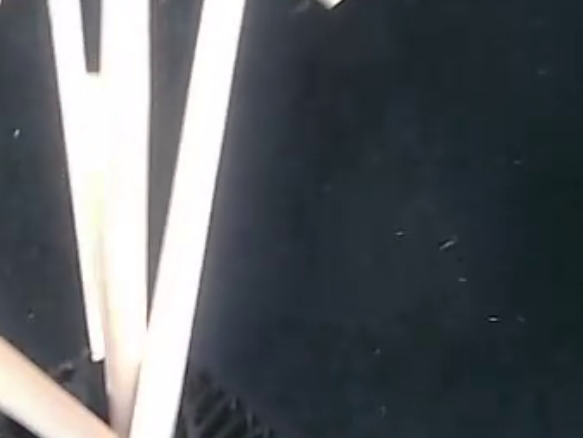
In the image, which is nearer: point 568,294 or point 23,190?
point 23,190

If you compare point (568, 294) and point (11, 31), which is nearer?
point (11, 31)

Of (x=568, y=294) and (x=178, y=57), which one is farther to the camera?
(x=568, y=294)

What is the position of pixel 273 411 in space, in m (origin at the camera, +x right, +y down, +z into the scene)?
(-0.004, 0.047, 0.188)

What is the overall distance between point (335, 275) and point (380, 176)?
0.024 m

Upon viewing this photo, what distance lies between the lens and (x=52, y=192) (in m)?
0.163

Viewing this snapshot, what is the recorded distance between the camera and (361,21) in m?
0.171

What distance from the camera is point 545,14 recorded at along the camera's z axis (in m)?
0.180

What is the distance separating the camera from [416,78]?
0.176m

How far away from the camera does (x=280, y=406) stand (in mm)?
188

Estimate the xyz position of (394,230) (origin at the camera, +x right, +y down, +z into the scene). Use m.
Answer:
(0.023, 0.003, 0.184)

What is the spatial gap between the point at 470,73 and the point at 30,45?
0.094 m

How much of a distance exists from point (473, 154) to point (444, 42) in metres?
0.026

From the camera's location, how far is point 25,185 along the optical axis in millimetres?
162

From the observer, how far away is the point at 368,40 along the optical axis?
172mm

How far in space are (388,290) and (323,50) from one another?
0.187 ft

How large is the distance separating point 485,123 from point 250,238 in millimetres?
58

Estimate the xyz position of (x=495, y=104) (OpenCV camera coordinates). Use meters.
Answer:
(0.044, -0.025, 0.182)

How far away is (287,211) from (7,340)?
0.228 feet

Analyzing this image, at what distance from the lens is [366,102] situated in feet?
0.574

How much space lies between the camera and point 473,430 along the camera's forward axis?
0.663 feet
